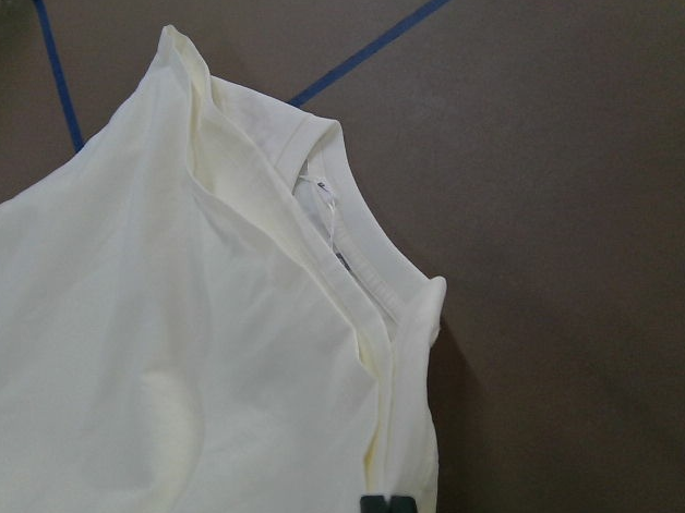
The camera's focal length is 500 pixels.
Seen from the camera, the spot at pixel [285, 142] lies at a depth of 338 mm.
Looking at the spot at pixel [423, 14] and the spot at pixel [613, 96], what sits nearer the lens is the spot at pixel [613, 96].
The camera is separated from the spot at pixel [656, 27] by 287 mm.
The distance of the spot at pixel [285, 142] from the spot at pixel [181, 11] is about 214 mm.
Between the spot at pixel [181, 11] and the spot at pixel [344, 306], the one more in the foreground is the spot at pixel [344, 306].
The spot at pixel [146, 17] sits 471 mm from the camera.
